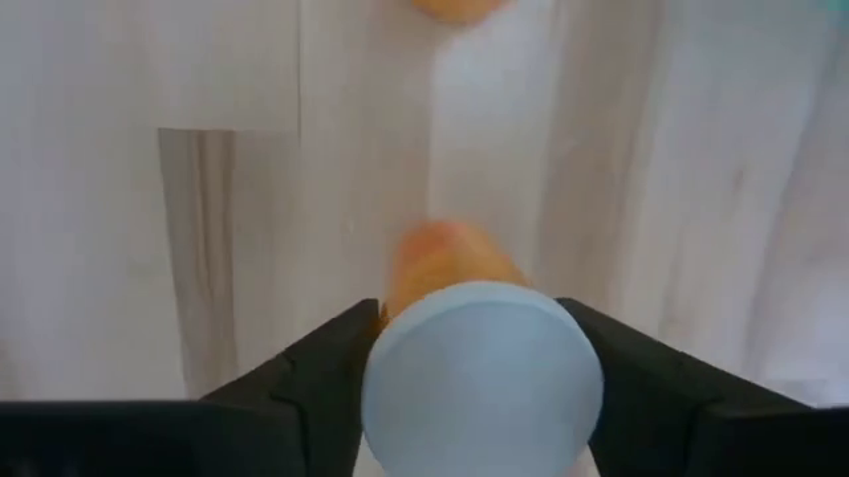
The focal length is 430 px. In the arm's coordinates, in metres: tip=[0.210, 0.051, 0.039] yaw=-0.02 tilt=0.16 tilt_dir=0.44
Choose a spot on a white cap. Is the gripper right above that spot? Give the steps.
White cap: pixel (482, 383)
Where the gripper would land: (466, 313)
Offset right in the image ~ -0.003 m
Offset up in the image ~ -0.003 m
Image right, in the arm's axes = (cos(yaw), sin(yaw)) = (cos(-0.02), sin(-0.02)) = (1.000, -0.020)
Image up, in the arm's axes = (-sin(yaw), cos(yaw)) = (0.020, 1.000)
Move = offset right * image right + offset up * image up = -0.003 * (1.000, -0.020) + (-0.003) * (0.020, 1.000) = (-0.003, -0.003) m
Target = tip + move = (0.210, 0.051) + (-0.003, -0.003) = (0.207, 0.048) m
Distance to move = sqrt((-0.003)**2 + (-0.003)**2) = 0.004 m
Lined up (within 0.02 m)? 0.004 < 0.02, so yes
